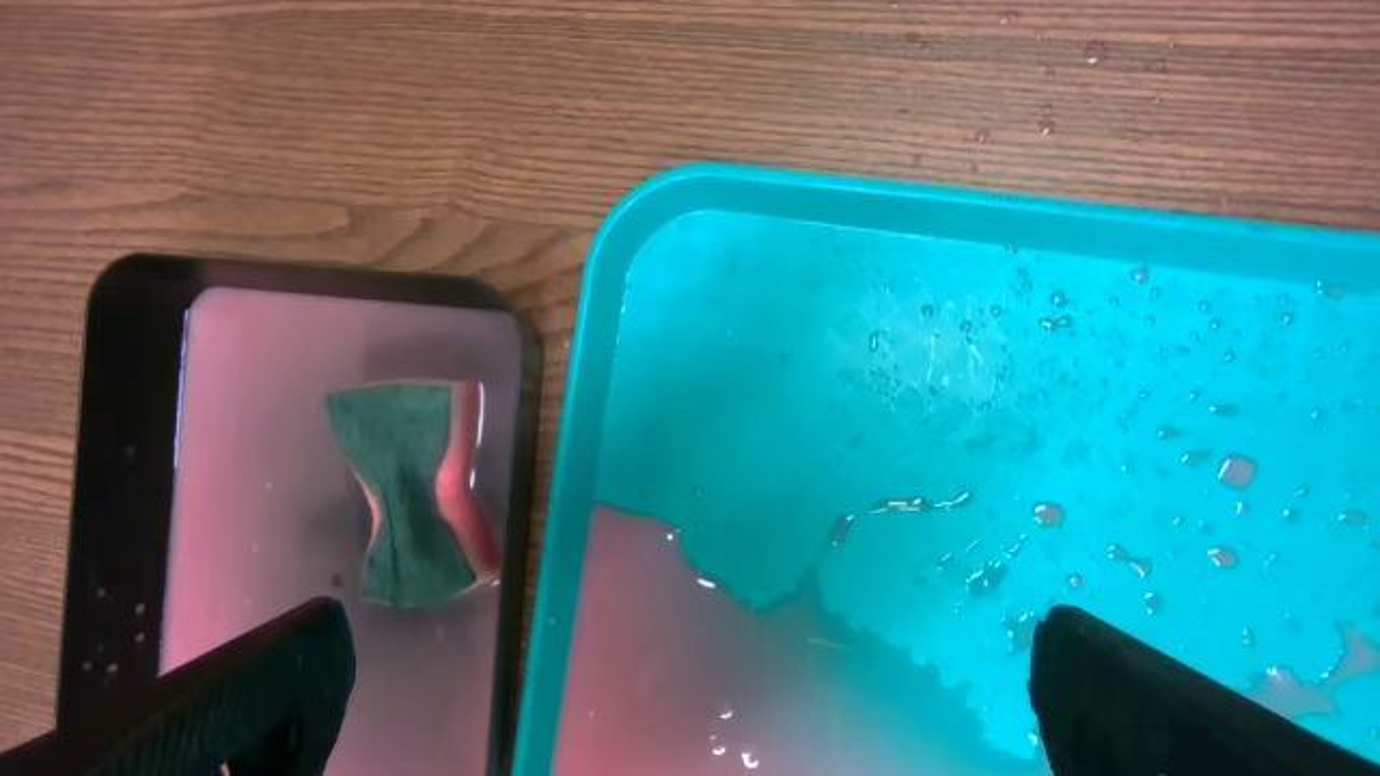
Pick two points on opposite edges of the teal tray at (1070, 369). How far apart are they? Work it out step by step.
Actual size ≈ 19.3 cm
Edge pixels: (947, 190), (947, 686)
Size in the image = 686 - 190 = 496 px
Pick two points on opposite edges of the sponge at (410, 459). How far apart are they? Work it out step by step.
Actual size ≈ 9.1 cm
Edge pixels: (402, 381), (425, 606)
Size in the image = sqrt((425 - 402)^2 + (606 - 381)^2) = 226 px
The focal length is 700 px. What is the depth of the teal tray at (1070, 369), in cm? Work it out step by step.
Depth = focal length * actual size / size in the image = 700 * 19.3 / 496 = 27.2 cm
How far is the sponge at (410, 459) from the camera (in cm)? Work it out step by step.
Depth = focal length * actual size / size in the image = 700 * 9.1 / 226 = 28.2 cm
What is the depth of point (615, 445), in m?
0.293
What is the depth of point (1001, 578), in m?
0.272
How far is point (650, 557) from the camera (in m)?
0.291
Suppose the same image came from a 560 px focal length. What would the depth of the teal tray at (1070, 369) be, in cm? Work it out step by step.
Depth = focal length * actual size / size in the image = 560 * 19.3 / 496 = 21.8 cm
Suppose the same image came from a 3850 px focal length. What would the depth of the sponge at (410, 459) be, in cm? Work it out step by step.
Depth = focal length * actual size / size in the image = 3850 * 9.1 / 226 = 155.0 cm
